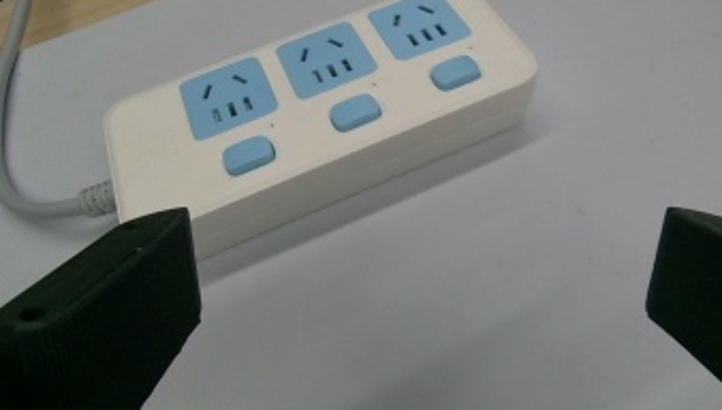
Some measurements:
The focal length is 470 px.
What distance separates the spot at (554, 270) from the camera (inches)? 6.4 inches
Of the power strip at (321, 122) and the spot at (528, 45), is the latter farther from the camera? yes
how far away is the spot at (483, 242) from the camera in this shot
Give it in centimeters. 17.2 centimeters
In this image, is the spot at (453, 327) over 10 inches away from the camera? no
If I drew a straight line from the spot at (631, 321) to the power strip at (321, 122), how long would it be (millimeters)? 129 millimeters
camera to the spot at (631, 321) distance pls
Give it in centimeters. 15.0 centimeters
